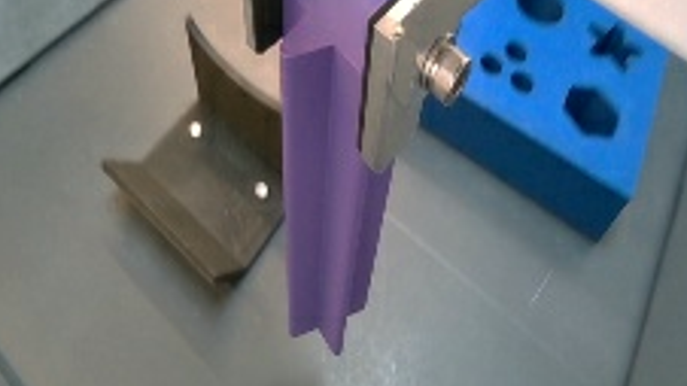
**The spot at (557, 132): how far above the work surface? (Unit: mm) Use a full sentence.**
Measured up from the work surface, the spot at (557, 132) is at 50 millimeters.

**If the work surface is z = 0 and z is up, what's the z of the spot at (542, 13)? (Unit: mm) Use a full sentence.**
The spot at (542, 13) is 29 millimeters above the work surface.

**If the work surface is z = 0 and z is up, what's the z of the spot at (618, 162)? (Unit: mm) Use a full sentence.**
Measured up from the work surface, the spot at (618, 162) is at 50 millimeters.

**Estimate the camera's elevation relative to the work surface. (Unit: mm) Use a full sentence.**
The lens's height over the work surface is 329 millimeters.

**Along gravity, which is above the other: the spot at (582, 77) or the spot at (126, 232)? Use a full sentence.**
The one that's higher is the spot at (582, 77).

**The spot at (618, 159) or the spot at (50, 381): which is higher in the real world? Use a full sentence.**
Of the spot at (618, 159) and the spot at (50, 381), the spot at (618, 159) is higher.

